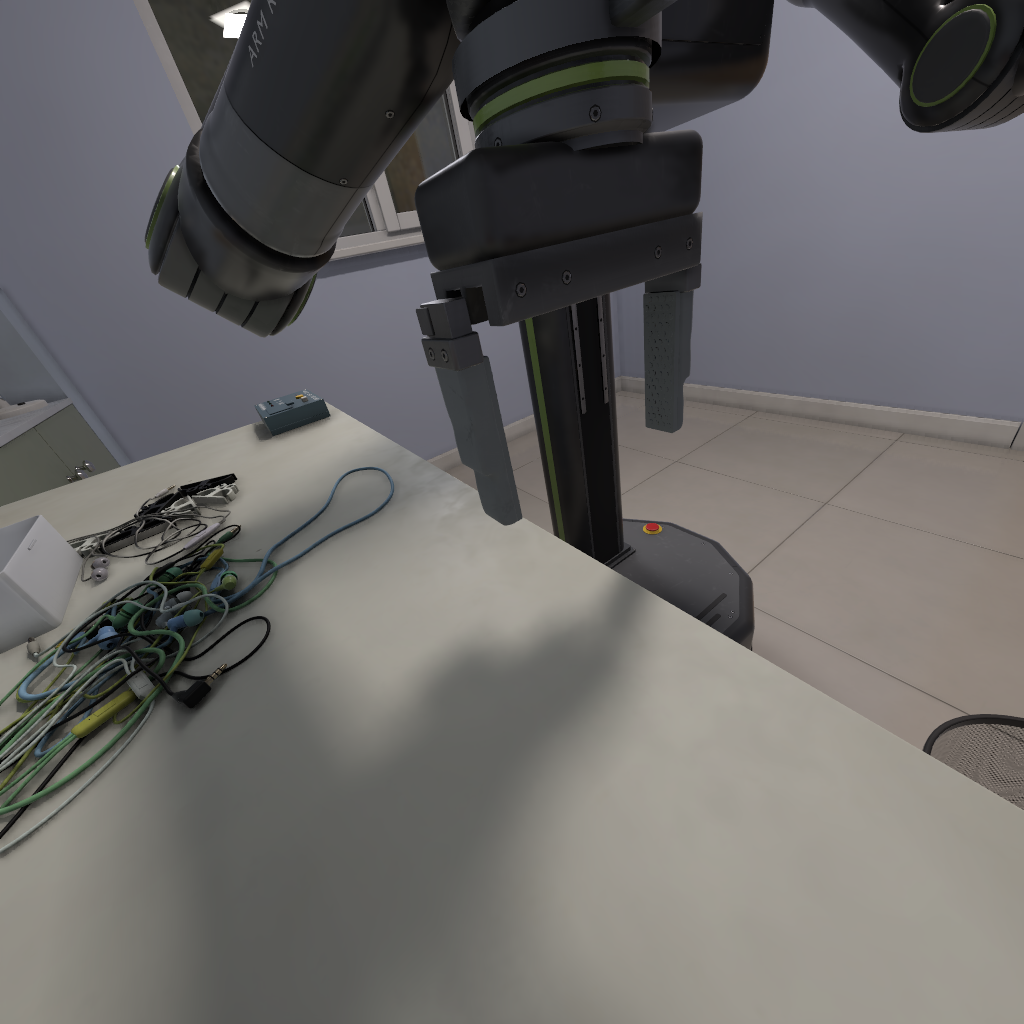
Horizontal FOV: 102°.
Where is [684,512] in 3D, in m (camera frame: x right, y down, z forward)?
(0.652, 0.002, 1.549)

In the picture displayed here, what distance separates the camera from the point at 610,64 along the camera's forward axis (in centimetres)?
12.2

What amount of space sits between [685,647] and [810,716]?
0.178ft

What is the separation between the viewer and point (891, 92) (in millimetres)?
1364

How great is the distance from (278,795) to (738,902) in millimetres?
183

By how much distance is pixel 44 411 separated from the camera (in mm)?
1060

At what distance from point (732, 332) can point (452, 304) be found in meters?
2.439

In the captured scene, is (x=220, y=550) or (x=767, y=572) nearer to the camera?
(x=220, y=550)

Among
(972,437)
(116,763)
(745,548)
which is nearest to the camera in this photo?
(116,763)

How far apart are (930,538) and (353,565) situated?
163.1cm

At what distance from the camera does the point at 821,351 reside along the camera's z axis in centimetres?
183.9

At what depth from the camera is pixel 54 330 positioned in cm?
130.2

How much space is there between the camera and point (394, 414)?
2018mm

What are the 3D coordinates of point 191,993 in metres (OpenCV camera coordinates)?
(-0.104, 0.157, 0.133)

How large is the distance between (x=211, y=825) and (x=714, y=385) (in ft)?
8.630

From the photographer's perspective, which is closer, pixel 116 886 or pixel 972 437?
pixel 116 886

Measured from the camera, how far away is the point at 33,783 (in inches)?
8.32

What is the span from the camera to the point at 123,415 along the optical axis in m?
1.461

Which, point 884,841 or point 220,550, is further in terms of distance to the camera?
point 220,550

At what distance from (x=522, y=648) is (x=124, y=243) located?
1.920 meters

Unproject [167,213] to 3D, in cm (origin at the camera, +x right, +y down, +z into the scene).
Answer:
(-21.4, -18.5, 25.4)

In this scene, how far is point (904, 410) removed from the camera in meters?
1.690

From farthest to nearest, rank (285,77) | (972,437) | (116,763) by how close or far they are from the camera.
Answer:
(972,437)
(116,763)
(285,77)
